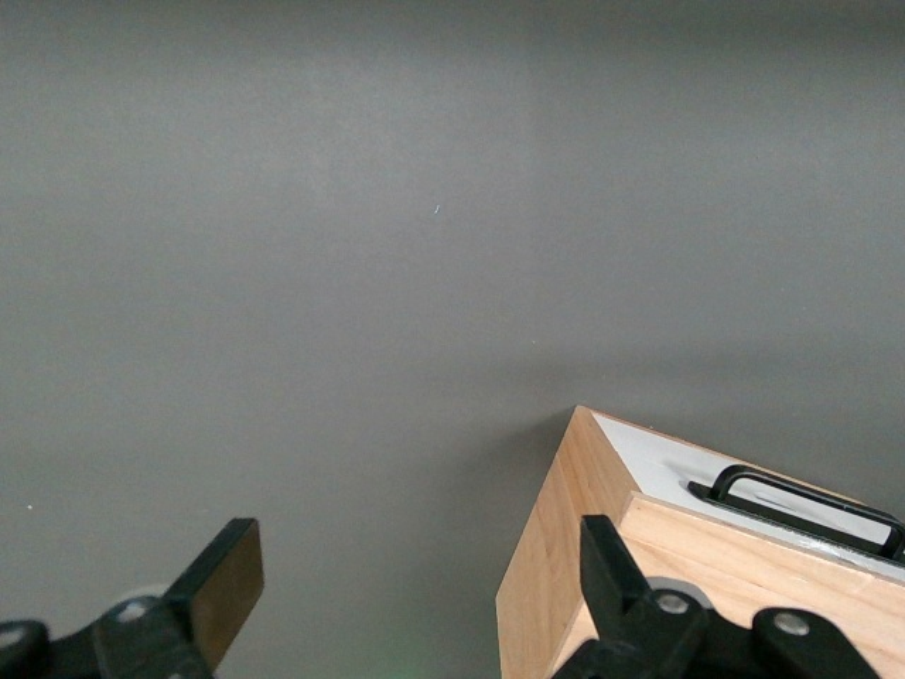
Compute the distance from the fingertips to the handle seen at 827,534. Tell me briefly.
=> Approximately 43.6 centimetres.
